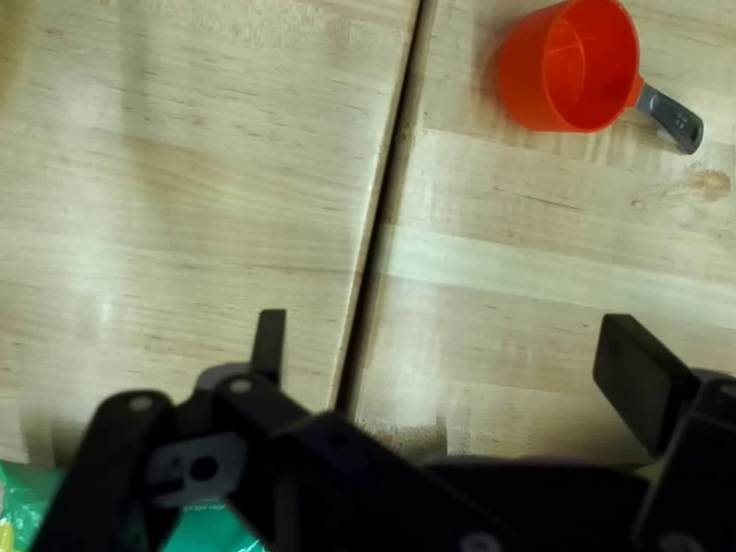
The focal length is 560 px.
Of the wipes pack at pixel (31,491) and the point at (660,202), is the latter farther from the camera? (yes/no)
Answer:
Yes.
